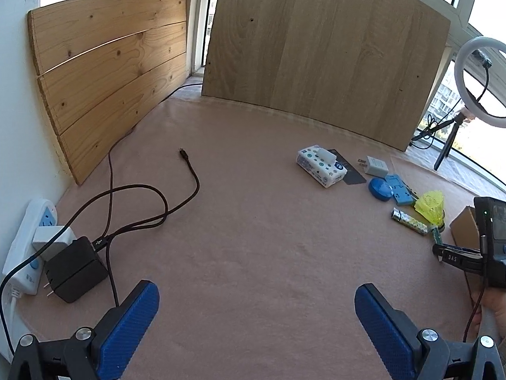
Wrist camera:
real distance the tissue pack near (315, 160) to the black charger block near (76, 269) (centimeters): 37
the tissue pack span (centimeters): 8
the black charger block depth value (centimeters): 18
